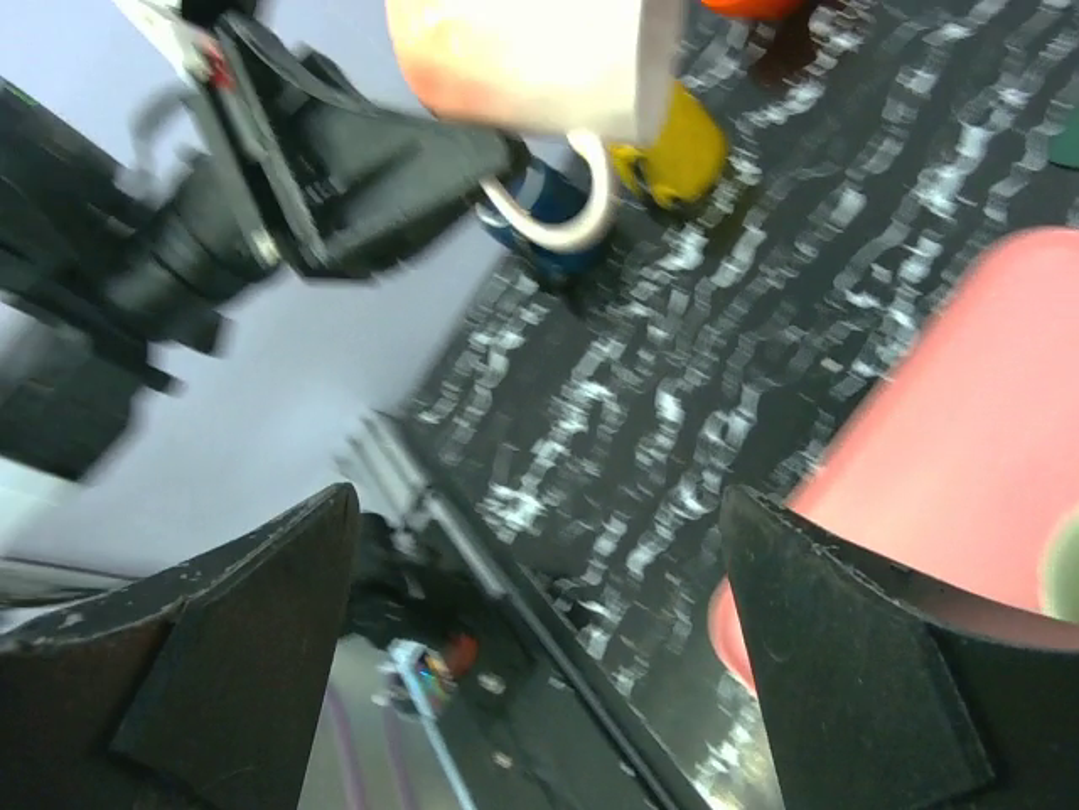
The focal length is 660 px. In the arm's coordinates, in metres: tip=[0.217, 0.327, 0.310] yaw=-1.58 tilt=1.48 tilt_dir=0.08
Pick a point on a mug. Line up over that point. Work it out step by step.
Mug: at (523, 51)
Spot straight below the gripper: (933, 677)
Error right in the picture ~ 0.007 m, ignoring height (the point only appears left of the landing spot because of the viewpoint)
Error up in the picture ~ 0.157 m
Picture right, in the arm's axes = (cos(yaw), sin(yaw)) = (cos(-1.58), sin(-1.58)) = (-0.009, -1.000)
Picture up, in the arm's axes = (-sin(yaw), cos(yaw)) = (1.000, -0.009)
Move = error right * picture right + error up * picture up = 0.007 * (-0.009, -1.000) + 0.157 * (1.000, -0.009) = (0.157, -0.008) m
Goal = tip + move = (0.217, 0.327) + (0.157, -0.008) = (0.374, 0.319) m
Distance to move = sqrt(0.157**2 + (-0.008)**2) = 0.157 m
Lined up already (within 0.02 m)? 0.157 >= 0.02, so no
